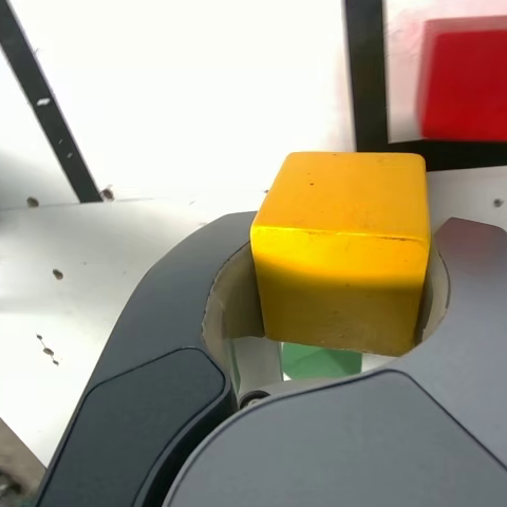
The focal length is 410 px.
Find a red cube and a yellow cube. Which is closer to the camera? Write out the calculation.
Red cube: at (485, 79), depth ≈ 15.2 cm
Yellow cube: at (342, 248), depth ≈ 9.1 cm
Compare the depths: 9.1 < 15.2
Closer: yellow cube
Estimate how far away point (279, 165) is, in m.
0.235
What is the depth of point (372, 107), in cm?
20.6
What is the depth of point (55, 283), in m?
0.342
